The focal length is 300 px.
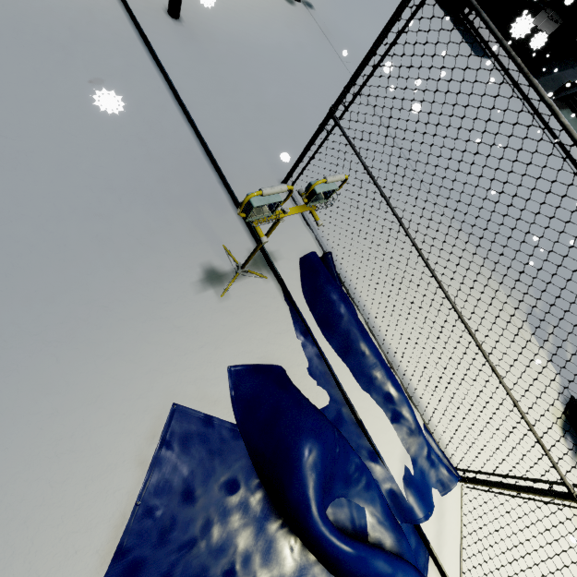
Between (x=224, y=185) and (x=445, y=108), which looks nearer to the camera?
(x=224, y=185)

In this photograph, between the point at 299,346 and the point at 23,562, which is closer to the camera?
the point at 23,562

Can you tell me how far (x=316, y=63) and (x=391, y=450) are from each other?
8.12m

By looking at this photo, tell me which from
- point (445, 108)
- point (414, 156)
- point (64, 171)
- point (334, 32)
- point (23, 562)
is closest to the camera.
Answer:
point (23, 562)

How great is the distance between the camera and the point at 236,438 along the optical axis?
3.27 metres

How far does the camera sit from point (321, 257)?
182 inches

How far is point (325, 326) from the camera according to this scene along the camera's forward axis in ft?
13.7

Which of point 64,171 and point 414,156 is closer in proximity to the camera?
point 64,171

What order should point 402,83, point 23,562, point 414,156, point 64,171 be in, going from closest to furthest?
point 23,562 → point 64,171 → point 414,156 → point 402,83

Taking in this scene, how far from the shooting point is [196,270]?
3.82 metres

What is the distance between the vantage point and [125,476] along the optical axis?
2.73 metres

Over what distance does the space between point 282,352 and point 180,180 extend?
2.83 metres

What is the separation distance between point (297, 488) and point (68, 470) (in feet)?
6.85

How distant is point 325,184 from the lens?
9.51 ft

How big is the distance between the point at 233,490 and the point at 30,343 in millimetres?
2449

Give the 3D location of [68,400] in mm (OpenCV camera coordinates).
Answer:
(-2059, 1048, 2758)

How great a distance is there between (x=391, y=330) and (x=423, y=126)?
7.58 m

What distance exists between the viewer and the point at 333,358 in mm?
4094

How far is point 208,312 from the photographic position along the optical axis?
12.1ft

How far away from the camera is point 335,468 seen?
3.44 meters

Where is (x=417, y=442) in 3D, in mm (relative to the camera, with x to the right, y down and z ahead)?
(1798, 2149, 4124)

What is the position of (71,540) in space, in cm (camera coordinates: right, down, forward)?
(-179, 208, 243)

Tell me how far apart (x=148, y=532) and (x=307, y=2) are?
11.4 metres
